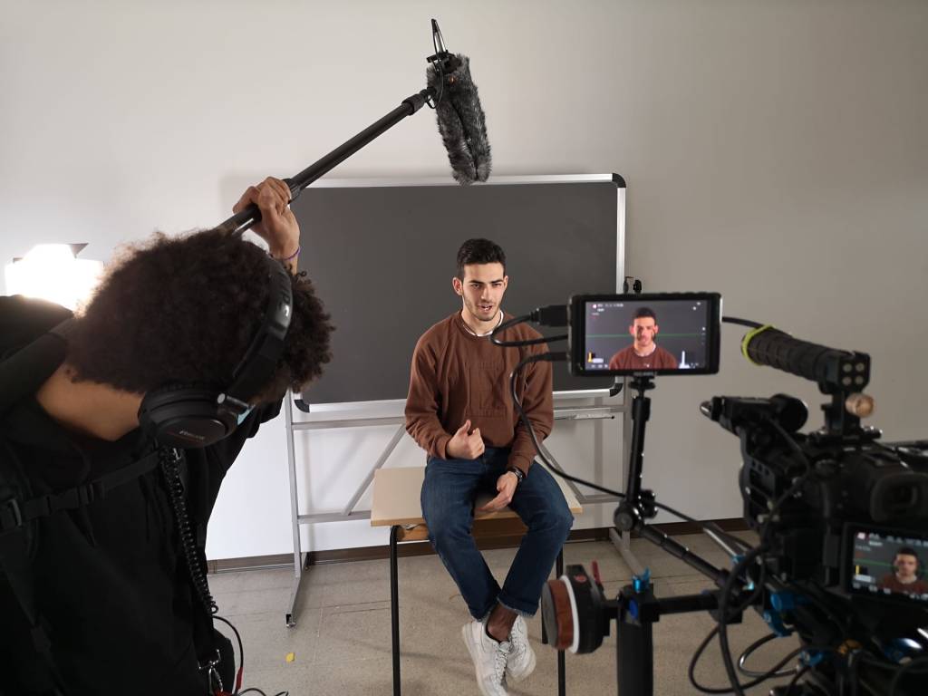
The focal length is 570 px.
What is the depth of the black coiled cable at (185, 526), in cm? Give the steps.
Opposite edges: (170, 447), (209, 614)
Physical span ≈ 29.7 cm
Span in the image = √((209 − 170)² + (614 − 447)²) = 171 px
Depth = focal length × physical span / span in the image = 570 × 29.7 / 171 = 99.0 cm
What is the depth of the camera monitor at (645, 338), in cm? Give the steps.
Opposite edges: (568, 333), (721, 333)
Physical span ≈ 19.1 cm
Span in the image = 721 − 568 = 153 px
Depth = focal length × physical span / span in the image = 570 × 19.1 / 153 = 71.2 cm
